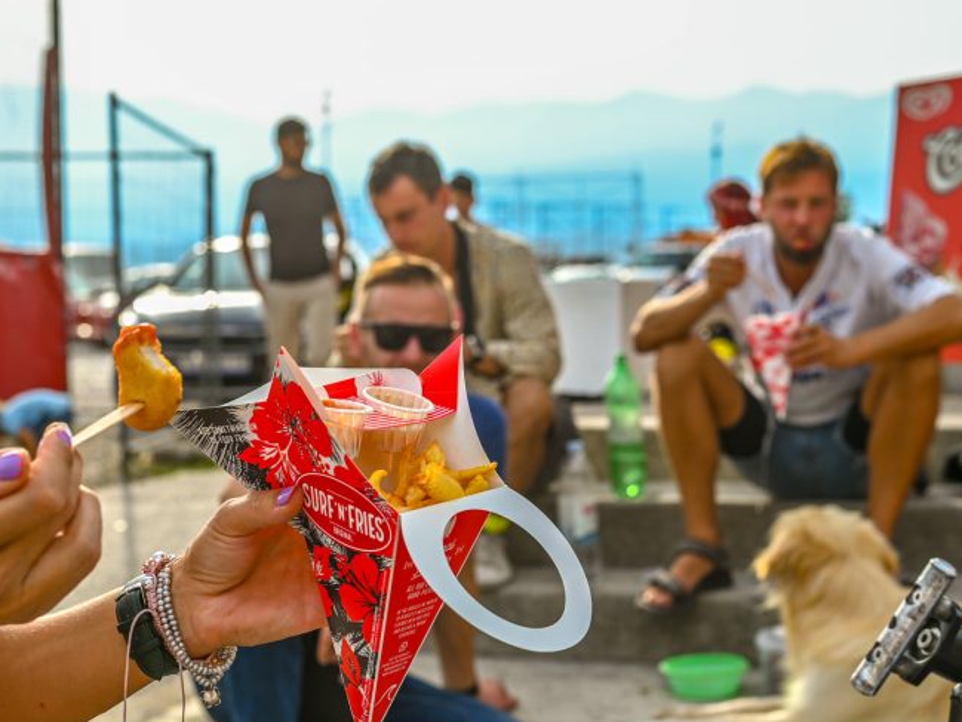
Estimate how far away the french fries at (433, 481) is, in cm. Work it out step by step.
Endpoints: (382, 495), (493, 462)
Actual span ≈ 9.9 cm
Span in the image = √((493 − 382)² + (495 − 462)²) = 116 px
Focal length ≈ 1430 px
Depth = focal length × actual span / span in the image = 1430 × 9.9 / 116 = 122.0 cm
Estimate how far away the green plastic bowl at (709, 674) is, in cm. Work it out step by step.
Endpoints: (658, 671), (750, 666)
Actual span ≈ 27.3 cm
Span in the image = √((750 − 658)² + (671 − 666)²) = 92 px
Depth = focal length × actual span / span in the image = 1430 × 27.3 / 92 = 424.3 cm
